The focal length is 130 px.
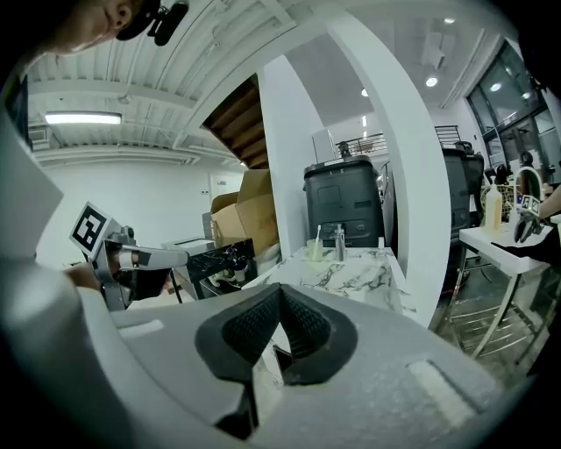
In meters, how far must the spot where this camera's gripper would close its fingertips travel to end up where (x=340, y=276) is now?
0.54

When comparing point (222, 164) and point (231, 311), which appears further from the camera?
point (222, 164)

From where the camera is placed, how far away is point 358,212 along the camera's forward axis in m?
0.80

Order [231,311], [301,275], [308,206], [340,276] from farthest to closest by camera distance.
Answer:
[308,206], [301,275], [340,276], [231,311]

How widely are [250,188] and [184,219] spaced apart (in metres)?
2.82

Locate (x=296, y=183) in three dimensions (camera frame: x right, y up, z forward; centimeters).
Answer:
(15.5, 36.9, 122.5)

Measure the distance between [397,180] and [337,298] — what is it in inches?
30.29

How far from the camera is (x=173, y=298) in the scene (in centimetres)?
149.8

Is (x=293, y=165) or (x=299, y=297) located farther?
(x=293, y=165)

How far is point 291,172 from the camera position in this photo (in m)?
1.16

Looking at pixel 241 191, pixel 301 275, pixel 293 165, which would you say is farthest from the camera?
pixel 293 165

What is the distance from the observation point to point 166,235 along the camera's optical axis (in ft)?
8.20

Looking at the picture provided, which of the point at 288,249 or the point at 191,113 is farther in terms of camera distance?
the point at 191,113

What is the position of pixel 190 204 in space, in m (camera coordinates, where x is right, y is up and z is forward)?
(-2.254, 0.445, 2.946)

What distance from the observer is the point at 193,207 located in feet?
9.81

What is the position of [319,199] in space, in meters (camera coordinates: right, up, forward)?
(0.282, 0.165, 0.923)

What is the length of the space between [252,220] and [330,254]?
66.0 centimetres

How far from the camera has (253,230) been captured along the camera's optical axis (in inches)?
41.29

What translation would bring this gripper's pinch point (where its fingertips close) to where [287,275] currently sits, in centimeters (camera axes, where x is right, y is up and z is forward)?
(3.6, -17.5, 43.4)

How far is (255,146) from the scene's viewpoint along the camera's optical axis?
221.9 centimetres

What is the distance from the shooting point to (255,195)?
3.552 feet

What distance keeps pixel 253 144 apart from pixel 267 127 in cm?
143.9

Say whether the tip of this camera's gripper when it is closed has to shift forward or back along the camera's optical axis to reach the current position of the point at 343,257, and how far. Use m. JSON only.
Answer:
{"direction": "forward", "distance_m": 0.440}

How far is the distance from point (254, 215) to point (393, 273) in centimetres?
96.2

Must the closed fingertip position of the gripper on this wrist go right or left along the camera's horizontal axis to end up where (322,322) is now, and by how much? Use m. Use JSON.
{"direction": "right", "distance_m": 0.030}

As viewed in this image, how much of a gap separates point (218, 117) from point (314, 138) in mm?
1587

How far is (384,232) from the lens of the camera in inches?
30.74
